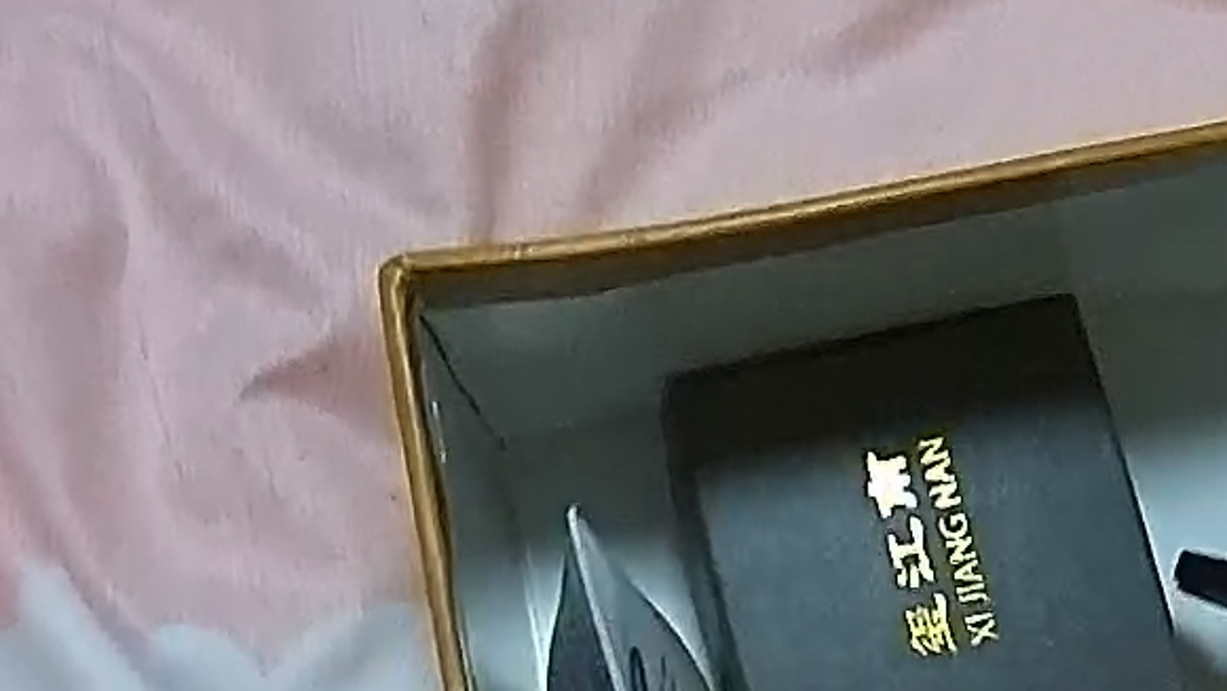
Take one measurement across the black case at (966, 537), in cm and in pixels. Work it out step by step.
True size ~ 6.9 cm
Edge pixels: (717, 612), (1130, 489)
Size in pixels = sqrt((1130 - 717)**2 + (612 - 489)**2) = 431 px
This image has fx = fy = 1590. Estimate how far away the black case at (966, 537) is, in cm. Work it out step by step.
Distance from the camera = focal length * true size / size in pixels = 1590 * 6.9 / 431 = 25.5 cm
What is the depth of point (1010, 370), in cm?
25.3
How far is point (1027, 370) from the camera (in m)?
0.252
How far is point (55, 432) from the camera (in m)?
0.251
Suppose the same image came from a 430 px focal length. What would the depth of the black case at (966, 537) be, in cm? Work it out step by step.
Distance from the camera = focal length * true size / size in pixels = 430 * 6.9 / 431 = 6.9 cm
